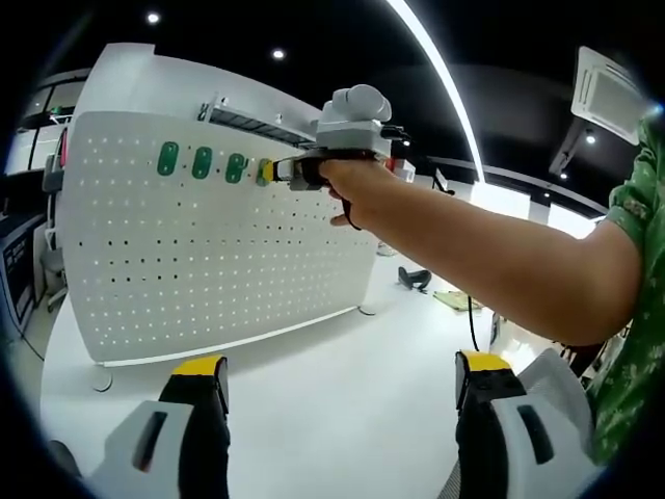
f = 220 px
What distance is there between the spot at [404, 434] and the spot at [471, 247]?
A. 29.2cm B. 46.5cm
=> A.
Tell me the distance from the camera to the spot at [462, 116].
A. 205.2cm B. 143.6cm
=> A.
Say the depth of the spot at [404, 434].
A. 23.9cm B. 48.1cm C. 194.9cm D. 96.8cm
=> A.
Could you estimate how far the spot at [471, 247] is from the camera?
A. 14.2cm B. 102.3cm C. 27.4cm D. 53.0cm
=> A.
